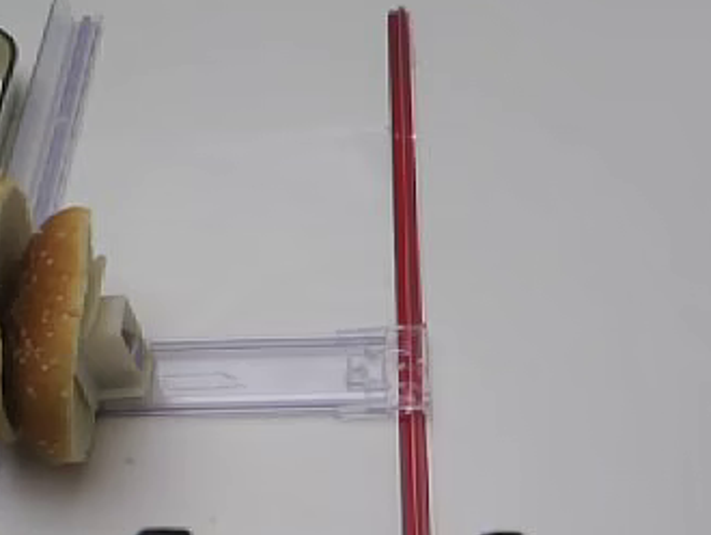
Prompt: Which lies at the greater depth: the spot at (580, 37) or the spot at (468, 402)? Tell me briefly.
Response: Probably the spot at (580, 37).

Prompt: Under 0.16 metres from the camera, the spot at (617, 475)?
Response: no

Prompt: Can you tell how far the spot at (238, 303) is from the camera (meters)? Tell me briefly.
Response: Approximately 0.439 metres.

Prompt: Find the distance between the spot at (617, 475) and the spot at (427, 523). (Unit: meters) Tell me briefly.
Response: Approximately 0.071 metres.

